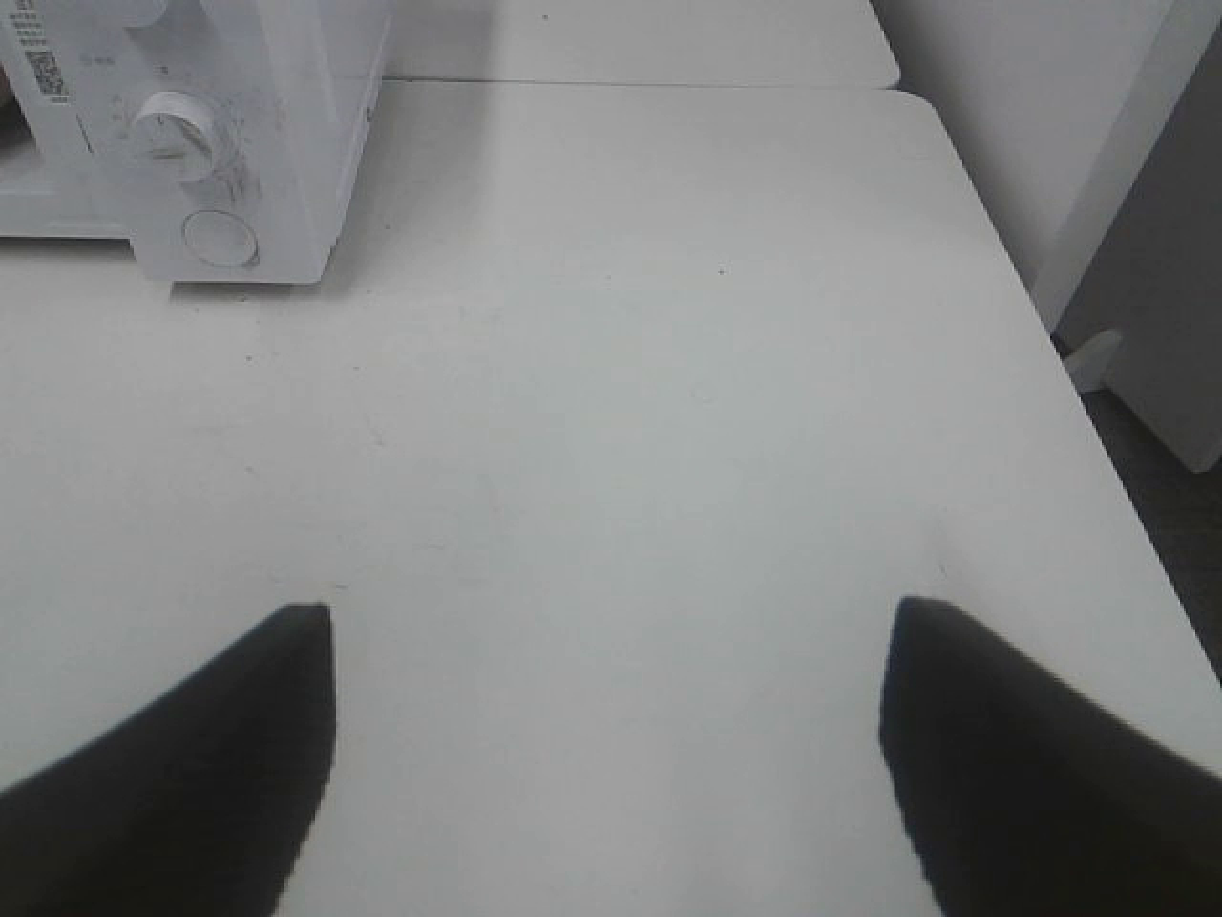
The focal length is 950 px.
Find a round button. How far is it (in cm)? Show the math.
Pixel: (218, 237)
Edge pixels: (184, 238), (254, 238)
Size in pixels = 254 - 184 = 70 px
True size ≈ 3.5 cm
Distance = focal length * true size / size in pixels = 950 * 3.5 / 70 = 47.5 cm
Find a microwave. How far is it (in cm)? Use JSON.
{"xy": [184, 128], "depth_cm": 42.4}
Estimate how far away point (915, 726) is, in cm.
11.1
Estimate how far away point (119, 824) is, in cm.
7.1
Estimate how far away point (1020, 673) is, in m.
0.097
